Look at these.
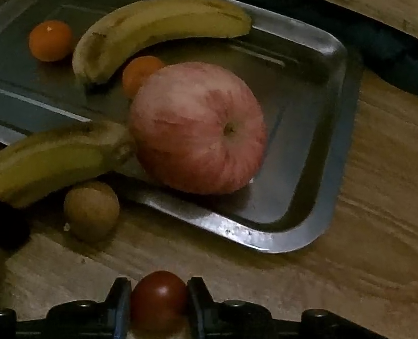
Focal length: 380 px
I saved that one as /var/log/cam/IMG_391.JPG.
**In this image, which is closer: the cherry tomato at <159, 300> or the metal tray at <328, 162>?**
the cherry tomato

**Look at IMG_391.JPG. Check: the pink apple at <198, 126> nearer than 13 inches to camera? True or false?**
true

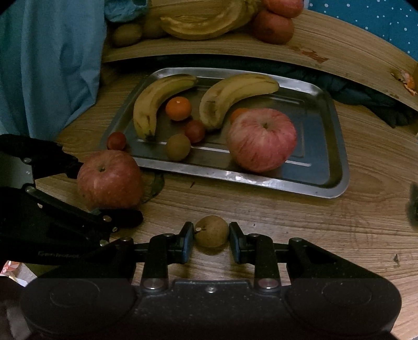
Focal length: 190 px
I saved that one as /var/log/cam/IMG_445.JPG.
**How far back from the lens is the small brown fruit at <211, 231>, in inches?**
5.2 inches

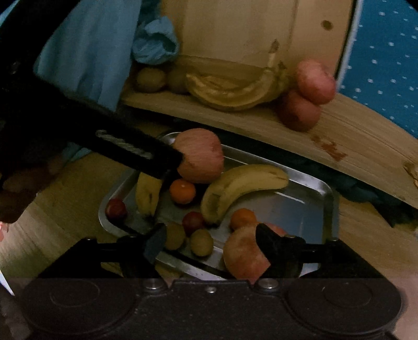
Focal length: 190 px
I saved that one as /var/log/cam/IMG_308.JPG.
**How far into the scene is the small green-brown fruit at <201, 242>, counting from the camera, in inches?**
7.7 inches

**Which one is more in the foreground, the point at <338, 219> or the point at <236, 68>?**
the point at <338, 219>

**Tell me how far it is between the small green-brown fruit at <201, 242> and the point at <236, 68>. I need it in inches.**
11.3 inches

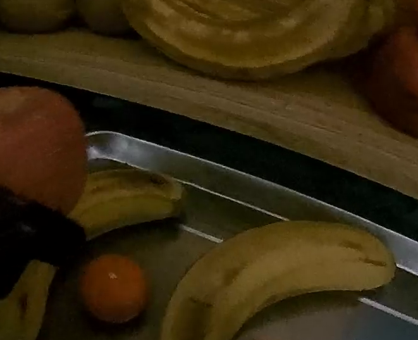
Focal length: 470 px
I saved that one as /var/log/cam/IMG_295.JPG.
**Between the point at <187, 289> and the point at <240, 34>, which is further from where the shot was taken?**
the point at <240, 34>

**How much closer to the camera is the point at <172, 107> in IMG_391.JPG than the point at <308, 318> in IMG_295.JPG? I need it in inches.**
2.8 inches

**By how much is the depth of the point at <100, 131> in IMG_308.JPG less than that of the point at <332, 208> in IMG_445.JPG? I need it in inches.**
3.5 inches

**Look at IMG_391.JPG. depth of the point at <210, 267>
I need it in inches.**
7.0 inches

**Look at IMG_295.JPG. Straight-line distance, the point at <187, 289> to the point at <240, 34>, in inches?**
5.8 inches

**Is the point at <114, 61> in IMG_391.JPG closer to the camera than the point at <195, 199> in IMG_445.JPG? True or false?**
false

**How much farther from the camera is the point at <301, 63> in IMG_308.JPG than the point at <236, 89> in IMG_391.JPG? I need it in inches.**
2.2 inches

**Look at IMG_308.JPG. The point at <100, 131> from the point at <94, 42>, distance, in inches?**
11.1 inches

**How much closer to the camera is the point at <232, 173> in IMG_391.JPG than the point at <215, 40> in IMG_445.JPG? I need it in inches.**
3.4 inches

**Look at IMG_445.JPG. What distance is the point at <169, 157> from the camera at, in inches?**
8.1 inches

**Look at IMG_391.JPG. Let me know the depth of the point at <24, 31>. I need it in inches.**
11.1 inches

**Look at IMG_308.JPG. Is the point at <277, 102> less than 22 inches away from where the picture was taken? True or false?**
true

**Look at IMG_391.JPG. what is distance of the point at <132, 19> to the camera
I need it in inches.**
9.6 inches

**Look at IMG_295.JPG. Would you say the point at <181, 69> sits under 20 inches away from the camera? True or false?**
true

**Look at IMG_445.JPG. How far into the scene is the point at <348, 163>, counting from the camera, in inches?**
7.9 inches

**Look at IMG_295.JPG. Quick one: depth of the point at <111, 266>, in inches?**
8.1 inches

